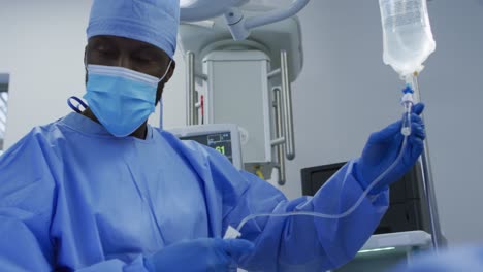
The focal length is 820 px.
the blue latex glove near column 390, row 151 → the black computer monitor near column 399, row 198 length ... 0.71 meters
nearer item, the black computer monitor near column 399, row 198 vs the clear plastic tube near column 358, row 201 ... the clear plastic tube
farther from lens, the blue latex glove near column 390, row 151 or the spot at pixel column 477, row 138 ... the spot at pixel column 477, row 138
camera range to the surgical face mask near column 121, row 97 ... 1.73 meters
